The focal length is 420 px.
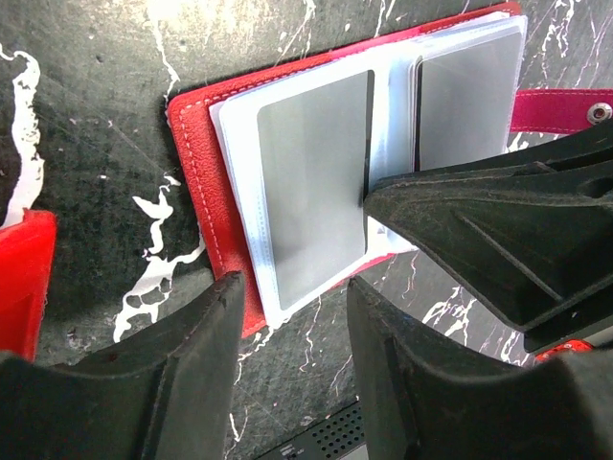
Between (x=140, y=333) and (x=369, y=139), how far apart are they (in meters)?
0.109

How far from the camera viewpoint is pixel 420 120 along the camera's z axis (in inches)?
6.34

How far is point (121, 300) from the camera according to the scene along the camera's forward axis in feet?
0.467

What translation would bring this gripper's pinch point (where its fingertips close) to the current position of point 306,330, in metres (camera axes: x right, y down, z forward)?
(0.004, 0.031, 0.056)

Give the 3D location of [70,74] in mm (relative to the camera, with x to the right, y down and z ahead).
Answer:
(-61, -40, 106)

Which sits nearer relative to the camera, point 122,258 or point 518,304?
point 122,258

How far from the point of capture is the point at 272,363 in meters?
0.202

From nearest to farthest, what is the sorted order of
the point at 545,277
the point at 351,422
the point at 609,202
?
the point at 609,202 → the point at 545,277 → the point at 351,422

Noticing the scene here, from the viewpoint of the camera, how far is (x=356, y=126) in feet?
0.505

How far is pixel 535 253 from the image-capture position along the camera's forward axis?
0.152 m

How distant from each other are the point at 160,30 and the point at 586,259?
15.3 centimetres

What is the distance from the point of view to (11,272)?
0.266 ft

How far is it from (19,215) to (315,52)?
0.104 m

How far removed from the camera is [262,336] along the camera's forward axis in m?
0.190

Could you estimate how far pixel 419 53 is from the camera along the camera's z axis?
14.7 cm

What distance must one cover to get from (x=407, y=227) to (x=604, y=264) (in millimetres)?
67

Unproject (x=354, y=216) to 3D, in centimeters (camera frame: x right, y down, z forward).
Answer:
(2.0, -0.6, 17.5)

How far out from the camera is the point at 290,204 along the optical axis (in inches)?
5.98

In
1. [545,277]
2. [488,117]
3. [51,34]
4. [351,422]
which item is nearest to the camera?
[51,34]

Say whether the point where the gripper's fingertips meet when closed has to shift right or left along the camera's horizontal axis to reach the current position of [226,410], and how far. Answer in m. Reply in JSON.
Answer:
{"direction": "left", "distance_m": 0.019}

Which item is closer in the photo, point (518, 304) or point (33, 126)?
point (33, 126)

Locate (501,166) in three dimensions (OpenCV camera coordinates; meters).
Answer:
(0.071, -0.023, 0.151)

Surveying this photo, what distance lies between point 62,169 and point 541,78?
0.742 feet

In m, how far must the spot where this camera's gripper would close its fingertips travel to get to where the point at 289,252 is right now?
0.017

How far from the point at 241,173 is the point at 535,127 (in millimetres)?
156

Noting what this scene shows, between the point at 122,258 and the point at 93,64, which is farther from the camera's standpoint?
the point at 122,258

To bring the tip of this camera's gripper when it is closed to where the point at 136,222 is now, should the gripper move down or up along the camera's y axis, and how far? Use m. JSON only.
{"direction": "up", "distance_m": 0.021}
